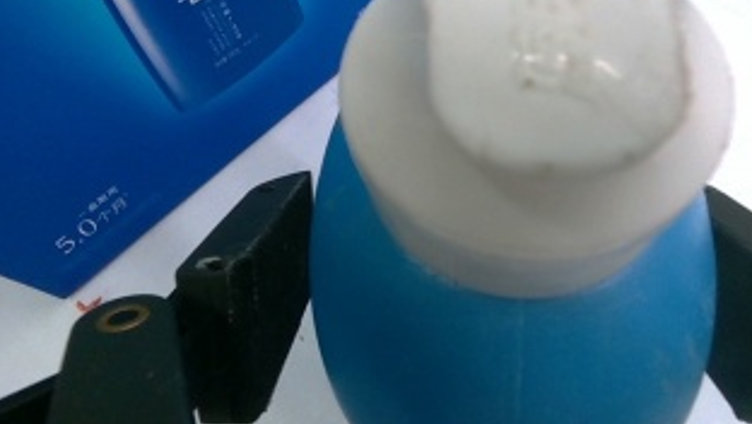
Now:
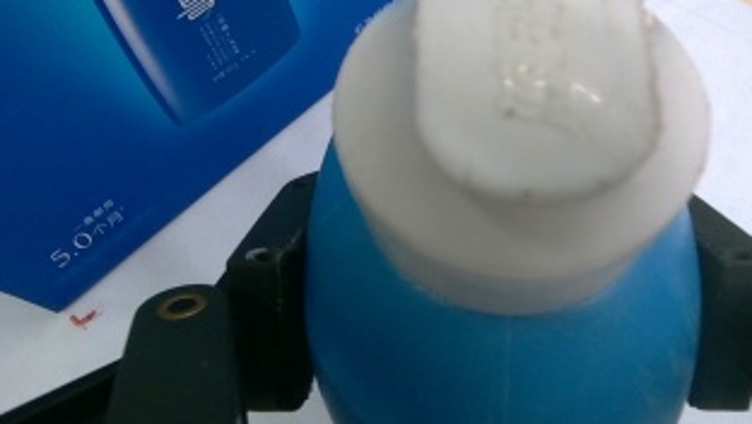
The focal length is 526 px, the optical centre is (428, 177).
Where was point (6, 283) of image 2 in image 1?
[11, 269]
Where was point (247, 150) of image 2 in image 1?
[250, 136]
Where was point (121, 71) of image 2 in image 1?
[123, 55]
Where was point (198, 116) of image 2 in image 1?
[201, 102]
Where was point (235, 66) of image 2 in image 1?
[237, 51]
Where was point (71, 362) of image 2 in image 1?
hidden
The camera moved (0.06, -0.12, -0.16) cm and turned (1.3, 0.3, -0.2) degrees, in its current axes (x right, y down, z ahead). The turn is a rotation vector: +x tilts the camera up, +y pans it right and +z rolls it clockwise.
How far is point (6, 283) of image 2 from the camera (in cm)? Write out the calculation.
Same point in image 1: (11, 269)
Lens distortion: small
Corrected for the turn = (11, 269) rotated by (-1.3, -0.3, 0.2) degrees = (4, 280)
Parallax in y = 280 - 283 = -3 px, too small to triangulate
Depth by eye ~ 19.9 cm
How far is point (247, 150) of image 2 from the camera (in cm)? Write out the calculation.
Same point in image 1: (250, 136)
Lens distortion: small
Corrected for the turn = (250, 136) rotated by (-1.3, -0.3, 0.2) degrees = (247, 147)
Parallax in y = 147 - 150 = -3 px, too small to triangulate
Depth by eye ~ 26.0 cm
